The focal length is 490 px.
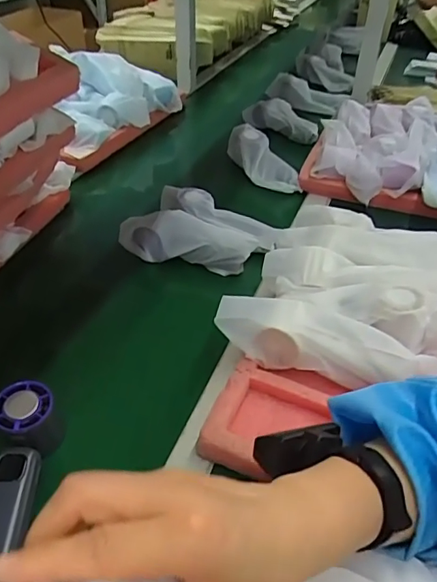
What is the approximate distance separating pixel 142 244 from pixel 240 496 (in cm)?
48.8

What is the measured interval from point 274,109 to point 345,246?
1.924ft

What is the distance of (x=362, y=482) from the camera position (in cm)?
29.7

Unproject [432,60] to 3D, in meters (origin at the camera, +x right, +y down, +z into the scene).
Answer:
(0.679, -0.733, 1.577)

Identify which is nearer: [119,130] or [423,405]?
[423,405]

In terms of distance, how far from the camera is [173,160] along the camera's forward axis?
4.176 ft

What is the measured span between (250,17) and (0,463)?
1596mm

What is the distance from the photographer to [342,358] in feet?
1.597

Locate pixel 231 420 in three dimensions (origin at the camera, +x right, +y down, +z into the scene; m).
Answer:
(0.013, 0.122, 0.463)

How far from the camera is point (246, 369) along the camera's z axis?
0.505 metres

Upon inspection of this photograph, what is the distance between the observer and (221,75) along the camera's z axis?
1.452 metres

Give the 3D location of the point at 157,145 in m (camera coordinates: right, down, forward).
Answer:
(-0.142, -0.340, 1.156)

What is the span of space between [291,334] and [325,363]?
45 mm

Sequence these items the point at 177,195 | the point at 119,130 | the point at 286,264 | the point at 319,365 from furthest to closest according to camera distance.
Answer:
1. the point at 119,130
2. the point at 177,195
3. the point at 286,264
4. the point at 319,365

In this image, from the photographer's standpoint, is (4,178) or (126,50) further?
(126,50)

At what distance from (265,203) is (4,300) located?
0.492 m

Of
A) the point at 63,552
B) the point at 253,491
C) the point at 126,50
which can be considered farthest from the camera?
the point at 126,50

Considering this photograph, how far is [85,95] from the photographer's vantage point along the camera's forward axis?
106.1cm

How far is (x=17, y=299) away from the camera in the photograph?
868 millimetres

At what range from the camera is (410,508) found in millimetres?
318

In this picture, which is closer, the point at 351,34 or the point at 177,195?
the point at 177,195

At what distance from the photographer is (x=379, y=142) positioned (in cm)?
88.3

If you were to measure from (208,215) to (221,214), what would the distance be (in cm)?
2.2
